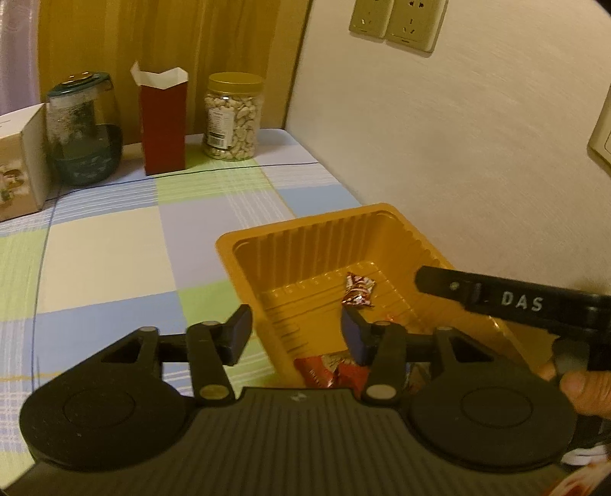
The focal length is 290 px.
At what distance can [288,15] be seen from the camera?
1.375 ft

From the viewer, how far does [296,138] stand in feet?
1.890

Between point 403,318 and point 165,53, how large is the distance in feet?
1.766

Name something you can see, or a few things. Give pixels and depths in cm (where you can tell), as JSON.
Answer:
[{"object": "small red-brown wrapped snack", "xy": [358, 290], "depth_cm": 29.6}, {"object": "white box", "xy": [21, 163]}, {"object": "open dark-red carton", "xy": [164, 122], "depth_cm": 34.6}, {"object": "wall", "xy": [458, 152], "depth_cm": 27.8}, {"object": "orange plastic tray", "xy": [290, 232], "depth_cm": 26.5}, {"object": "dark glass jar", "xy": [82, 129]}]

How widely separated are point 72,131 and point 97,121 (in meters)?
0.040

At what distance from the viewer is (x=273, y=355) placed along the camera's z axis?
171 mm

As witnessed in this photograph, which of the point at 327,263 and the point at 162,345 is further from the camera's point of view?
the point at 327,263

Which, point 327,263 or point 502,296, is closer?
point 502,296

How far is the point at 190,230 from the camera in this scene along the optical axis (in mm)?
330

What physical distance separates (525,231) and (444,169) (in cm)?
12.2

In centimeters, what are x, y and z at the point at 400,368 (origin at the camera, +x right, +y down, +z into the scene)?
(2.8, 3.5, 7.0)

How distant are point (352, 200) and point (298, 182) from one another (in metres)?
0.091

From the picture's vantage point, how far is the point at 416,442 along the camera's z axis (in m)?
0.043

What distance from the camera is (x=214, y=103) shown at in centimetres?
39.5

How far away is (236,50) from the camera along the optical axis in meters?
0.432

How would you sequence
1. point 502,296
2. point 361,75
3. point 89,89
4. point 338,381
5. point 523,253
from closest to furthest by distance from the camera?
point 502,296 → point 338,381 → point 523,253 → point 89,89 → point 361,75

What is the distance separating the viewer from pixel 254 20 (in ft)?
1.318

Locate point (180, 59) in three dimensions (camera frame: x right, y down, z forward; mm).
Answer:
(-204, -318, 396)
